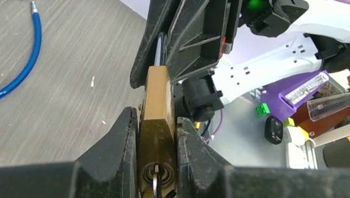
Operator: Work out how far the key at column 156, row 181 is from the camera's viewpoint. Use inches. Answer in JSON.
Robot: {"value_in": 4.5}
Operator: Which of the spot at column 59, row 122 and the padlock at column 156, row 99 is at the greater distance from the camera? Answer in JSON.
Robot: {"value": "spot at column 59, row 122"}
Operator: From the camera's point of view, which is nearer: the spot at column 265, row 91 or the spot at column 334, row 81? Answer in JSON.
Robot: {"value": "spot at column 265, row 91"}
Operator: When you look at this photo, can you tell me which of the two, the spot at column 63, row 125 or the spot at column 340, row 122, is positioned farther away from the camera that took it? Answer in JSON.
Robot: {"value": "spot at column 340, row 122"}
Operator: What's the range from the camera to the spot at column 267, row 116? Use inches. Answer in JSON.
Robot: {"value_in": 36.7}
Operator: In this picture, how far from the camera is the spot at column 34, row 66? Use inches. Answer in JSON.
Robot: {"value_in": 21.0}
